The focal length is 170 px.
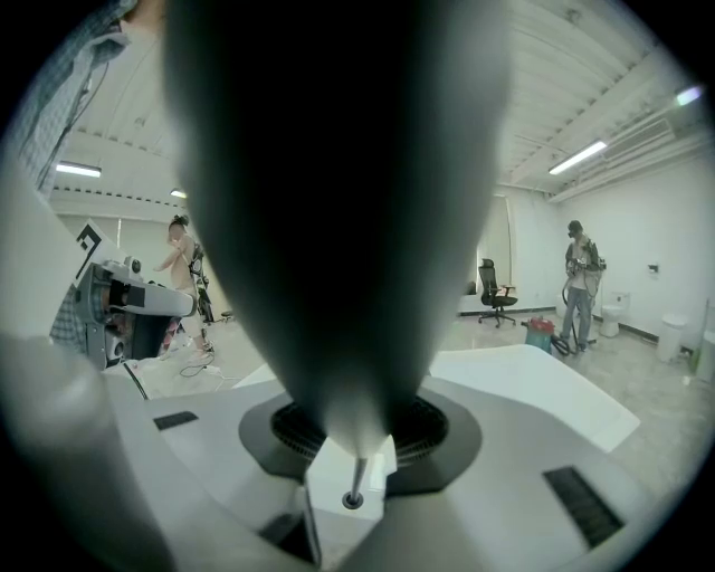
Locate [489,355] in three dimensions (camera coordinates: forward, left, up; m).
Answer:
(0.677, -0.641, -0.342)

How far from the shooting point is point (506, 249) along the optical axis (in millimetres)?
2502

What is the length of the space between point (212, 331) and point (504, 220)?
574.3cm

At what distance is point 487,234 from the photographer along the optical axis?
8.416 feet

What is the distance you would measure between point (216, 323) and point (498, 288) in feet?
17.83

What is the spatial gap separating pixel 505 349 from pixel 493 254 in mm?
2710

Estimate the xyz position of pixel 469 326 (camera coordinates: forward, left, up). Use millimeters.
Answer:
(2242, -1649, -604)

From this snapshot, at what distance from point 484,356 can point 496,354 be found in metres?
0.07

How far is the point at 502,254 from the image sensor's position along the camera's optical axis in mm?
2536

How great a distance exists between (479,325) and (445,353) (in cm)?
208.0

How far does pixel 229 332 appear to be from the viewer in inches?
95.28

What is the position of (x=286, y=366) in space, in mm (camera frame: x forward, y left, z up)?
(65, 31, -34)

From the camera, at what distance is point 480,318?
7.638 ft

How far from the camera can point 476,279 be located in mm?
2632

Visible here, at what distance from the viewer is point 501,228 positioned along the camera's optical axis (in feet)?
8.16

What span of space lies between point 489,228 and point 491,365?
294.1 cm

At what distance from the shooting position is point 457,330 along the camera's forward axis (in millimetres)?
2185

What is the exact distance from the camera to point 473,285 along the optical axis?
2652mm
